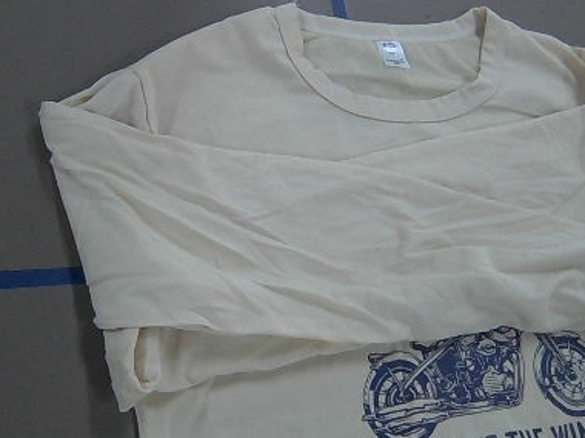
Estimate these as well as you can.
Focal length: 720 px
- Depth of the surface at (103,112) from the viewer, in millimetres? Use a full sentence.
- The distance between the lens and the surface at (103,112) is 429 mm.
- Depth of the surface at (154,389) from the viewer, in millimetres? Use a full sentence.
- The distance between the lens and the surface at (154,389) is 364 mm.
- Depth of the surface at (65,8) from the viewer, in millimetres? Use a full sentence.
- The distance between the lens and the surface at (65,8) is 452 mm.
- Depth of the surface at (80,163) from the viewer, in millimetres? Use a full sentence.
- The distance between the lens and the surface at (80,163) is 415 mm.
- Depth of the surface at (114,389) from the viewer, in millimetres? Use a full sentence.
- The distance between the lens and the surface at (114,389) is 368 mm.
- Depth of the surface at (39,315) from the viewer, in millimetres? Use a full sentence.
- The distance between the lens and the surface at (39,315) is 383 mm.
